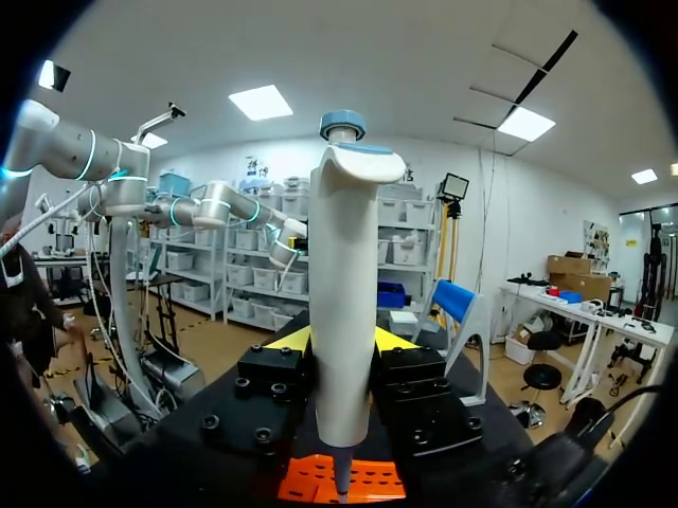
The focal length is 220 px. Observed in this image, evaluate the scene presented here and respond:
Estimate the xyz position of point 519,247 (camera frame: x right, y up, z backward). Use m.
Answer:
(2.473, 0.007, -2.428)

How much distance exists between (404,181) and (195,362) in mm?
3025

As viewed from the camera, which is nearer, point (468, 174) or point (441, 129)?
point (441, 129)

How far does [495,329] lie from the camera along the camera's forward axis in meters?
2.297

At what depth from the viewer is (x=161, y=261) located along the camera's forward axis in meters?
2.660

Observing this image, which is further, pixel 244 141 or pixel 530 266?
pixel 244 141

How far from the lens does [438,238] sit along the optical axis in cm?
204.1

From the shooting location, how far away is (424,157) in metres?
2.640

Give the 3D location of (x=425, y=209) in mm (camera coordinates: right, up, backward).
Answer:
(818, 387, -2114)

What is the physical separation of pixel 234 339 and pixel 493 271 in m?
3.270

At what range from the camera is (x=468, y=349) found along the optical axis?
2.136 meters

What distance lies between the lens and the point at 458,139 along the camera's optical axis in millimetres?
2443

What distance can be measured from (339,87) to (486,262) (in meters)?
2.710

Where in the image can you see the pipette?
[341, 266]

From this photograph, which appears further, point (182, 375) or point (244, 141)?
point (244, 141)

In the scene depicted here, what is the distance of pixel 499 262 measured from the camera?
247.4 cm

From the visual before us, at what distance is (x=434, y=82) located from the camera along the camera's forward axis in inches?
58.17

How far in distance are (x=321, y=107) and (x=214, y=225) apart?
2097 millimetres
